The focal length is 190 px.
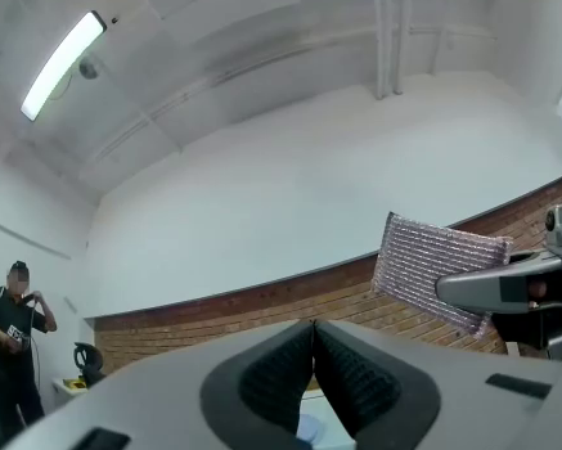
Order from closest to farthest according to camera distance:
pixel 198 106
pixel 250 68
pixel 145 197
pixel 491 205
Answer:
pixel 491 205, pixel 250 68, pixel 198 106, pixel 145 197

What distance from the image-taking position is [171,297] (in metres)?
1.390

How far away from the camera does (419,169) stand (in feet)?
3.766

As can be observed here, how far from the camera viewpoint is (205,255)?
1440 millimetres

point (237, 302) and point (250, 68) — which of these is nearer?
point (237, 302)

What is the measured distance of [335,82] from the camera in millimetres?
1682

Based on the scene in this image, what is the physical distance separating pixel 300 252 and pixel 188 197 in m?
1.256

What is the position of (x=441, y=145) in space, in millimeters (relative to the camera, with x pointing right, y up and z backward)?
(1246, 641, -1156)

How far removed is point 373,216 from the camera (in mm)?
1129

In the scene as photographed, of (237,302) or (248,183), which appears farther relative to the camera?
(248,183)

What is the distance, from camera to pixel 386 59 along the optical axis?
1282 millimetres

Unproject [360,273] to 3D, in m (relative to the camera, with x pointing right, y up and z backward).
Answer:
(0.503, -0.312, -1.148)

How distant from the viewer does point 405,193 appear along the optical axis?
1115mm

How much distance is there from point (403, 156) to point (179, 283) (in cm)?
196.1

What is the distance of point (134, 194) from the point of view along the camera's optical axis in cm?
226.3

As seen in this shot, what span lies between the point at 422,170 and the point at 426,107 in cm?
83.0

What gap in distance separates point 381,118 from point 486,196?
3.546ft

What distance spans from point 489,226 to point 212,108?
263.6cm

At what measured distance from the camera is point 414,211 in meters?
1.047

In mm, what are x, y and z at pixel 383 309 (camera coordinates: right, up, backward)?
(606, -515, -1009)

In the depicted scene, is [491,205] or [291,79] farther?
[291,79]

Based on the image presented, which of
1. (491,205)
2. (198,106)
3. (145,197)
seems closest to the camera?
(491,205)

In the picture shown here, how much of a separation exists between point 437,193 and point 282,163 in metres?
1.206
